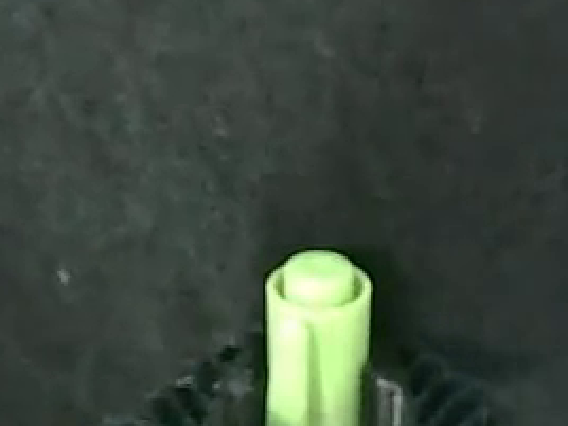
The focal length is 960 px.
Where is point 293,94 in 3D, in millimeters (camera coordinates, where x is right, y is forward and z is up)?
(1, 108, 13)

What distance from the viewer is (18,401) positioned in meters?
0.138

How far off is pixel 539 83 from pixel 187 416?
0.175ft

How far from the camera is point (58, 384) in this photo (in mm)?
135

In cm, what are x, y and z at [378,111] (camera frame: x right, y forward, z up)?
(1.1, 10.7, 1.1)

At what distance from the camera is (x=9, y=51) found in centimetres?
11.2

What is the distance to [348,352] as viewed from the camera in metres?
0.111

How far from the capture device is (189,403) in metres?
0.110

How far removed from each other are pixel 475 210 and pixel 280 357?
0.094 feet

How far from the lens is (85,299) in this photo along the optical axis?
12.7 centimetres

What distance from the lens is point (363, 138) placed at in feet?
0.358

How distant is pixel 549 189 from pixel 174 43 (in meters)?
0.045

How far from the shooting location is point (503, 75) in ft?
0.337

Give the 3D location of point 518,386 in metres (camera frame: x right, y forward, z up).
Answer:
(0.031, 0.123, -0.023)

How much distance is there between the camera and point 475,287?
116mm
